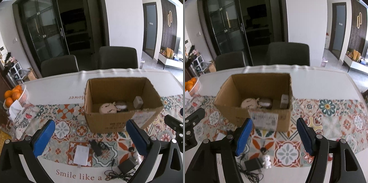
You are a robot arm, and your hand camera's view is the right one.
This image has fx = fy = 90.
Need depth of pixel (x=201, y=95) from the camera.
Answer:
0.481 m.
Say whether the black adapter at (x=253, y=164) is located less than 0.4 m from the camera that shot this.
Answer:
Yes.
